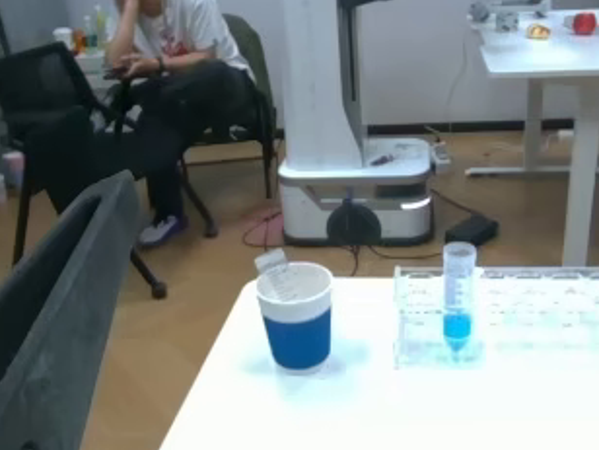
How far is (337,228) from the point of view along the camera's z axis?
2.333 metres

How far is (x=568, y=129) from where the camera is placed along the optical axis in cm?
337.0

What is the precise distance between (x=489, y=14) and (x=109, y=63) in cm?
148.3

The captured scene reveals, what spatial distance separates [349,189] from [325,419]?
1763 millimetres

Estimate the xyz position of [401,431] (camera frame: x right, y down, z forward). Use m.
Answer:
(0.090, 0.180, 0.545)

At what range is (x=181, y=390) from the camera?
172.4cm

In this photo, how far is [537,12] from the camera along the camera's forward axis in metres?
2.473

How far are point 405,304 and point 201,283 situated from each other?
162.2 cm

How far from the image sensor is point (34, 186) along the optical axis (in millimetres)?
2083

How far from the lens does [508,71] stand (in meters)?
1.694

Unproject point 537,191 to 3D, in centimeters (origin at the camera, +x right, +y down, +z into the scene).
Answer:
(104.1, -14.4, 267.5)

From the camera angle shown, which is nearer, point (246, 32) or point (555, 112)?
point (246, 32)

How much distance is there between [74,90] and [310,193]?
0.923 meters

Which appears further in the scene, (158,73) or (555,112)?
(555,112)

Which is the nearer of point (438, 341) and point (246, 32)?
point (438, 341)

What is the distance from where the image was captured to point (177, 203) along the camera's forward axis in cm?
256.6

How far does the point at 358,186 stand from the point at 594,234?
89.9cm

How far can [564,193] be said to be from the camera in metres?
2.629

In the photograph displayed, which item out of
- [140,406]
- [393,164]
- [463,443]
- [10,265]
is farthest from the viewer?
[10,265]

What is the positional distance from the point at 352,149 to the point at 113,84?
964 mm

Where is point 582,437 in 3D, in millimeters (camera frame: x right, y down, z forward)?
(239, 179, 515)

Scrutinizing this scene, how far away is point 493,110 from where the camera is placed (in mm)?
3484

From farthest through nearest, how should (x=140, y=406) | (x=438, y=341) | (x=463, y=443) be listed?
(x=140, y=406)
(x=438, y=341)
(x=463, y=443)
